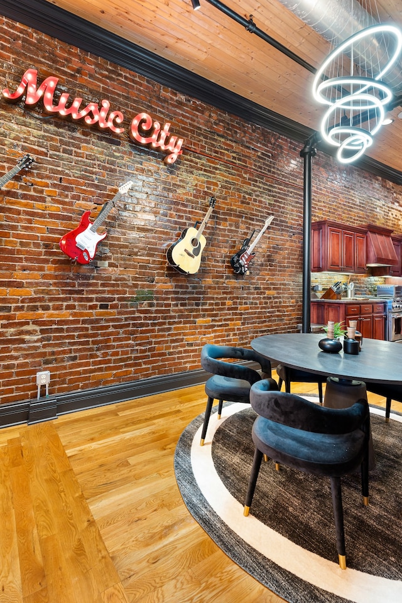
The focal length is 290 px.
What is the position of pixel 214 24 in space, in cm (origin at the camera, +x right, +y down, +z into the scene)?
(13, -264, 273)

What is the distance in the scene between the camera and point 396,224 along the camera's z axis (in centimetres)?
665

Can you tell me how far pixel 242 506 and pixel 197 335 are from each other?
2217mm

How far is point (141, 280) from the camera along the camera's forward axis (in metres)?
3.22

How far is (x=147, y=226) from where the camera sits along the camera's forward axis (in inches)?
127

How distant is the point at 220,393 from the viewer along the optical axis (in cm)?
210

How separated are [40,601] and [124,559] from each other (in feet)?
1.09

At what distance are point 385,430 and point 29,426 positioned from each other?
122 inches

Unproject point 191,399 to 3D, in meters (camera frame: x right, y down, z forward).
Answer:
(-0.10, 1.08, 3.16)

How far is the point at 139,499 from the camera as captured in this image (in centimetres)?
167

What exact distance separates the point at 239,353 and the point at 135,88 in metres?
3.04

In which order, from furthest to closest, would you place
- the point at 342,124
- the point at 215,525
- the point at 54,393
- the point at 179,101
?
1. the point at 342,124
2. the point at 179,101
3. the point at 54,393
4. the point at 215,525

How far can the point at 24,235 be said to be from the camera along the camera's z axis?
2.57 meters

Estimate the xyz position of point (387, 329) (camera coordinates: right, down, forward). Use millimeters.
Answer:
(3518, 528, 5410)

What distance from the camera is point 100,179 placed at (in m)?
2.94

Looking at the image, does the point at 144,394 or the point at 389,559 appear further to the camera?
the point at 144,394

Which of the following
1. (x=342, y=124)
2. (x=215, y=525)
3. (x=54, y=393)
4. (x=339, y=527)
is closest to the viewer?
(x=339, y=527)

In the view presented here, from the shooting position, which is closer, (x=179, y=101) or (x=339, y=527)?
(x=339, y=527)

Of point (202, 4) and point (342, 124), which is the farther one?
point (342, 124)

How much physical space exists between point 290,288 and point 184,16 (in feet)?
11.6

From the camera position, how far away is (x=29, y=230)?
2594 millimetres

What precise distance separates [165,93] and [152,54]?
1.18 feet

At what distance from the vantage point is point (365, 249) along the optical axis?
5.56m
